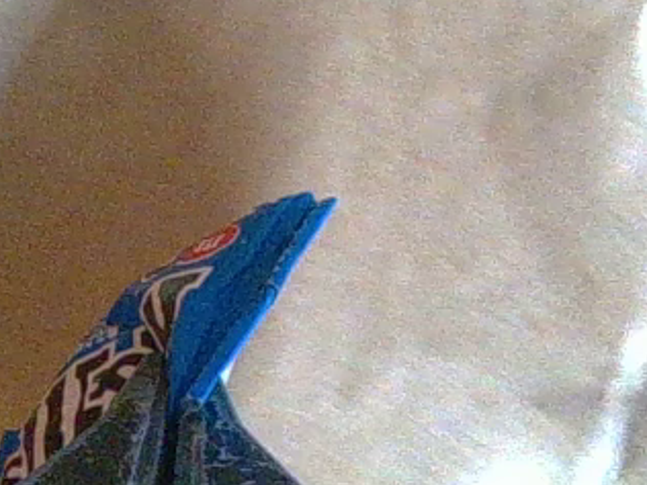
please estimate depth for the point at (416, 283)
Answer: 29.3 cm
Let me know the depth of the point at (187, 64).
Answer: 29.3 cm
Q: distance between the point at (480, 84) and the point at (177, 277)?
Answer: 17.4 cm
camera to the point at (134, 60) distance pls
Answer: 29.5 cm
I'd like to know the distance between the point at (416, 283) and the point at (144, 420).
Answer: 19.3 cm
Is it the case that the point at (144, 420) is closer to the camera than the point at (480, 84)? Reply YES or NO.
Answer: YES
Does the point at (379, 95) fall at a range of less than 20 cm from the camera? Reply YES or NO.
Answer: NO
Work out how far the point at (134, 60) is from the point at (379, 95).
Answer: 9.1 cm
